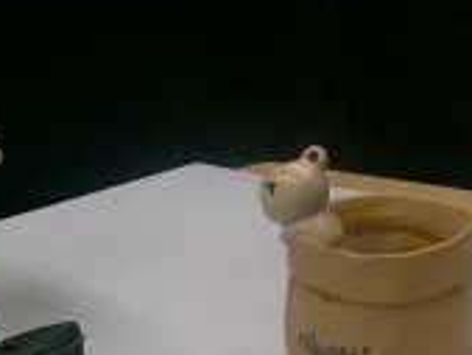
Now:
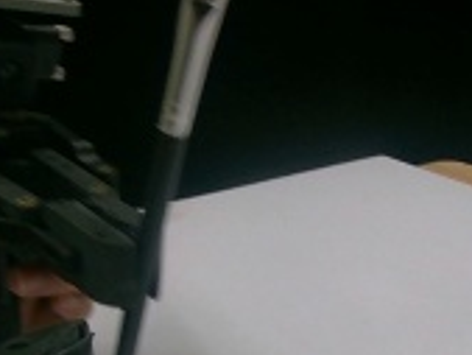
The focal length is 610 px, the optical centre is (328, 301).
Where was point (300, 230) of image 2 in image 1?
[107, 233]
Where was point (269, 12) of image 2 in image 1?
[82, 44]
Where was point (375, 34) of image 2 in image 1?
[197, 60]
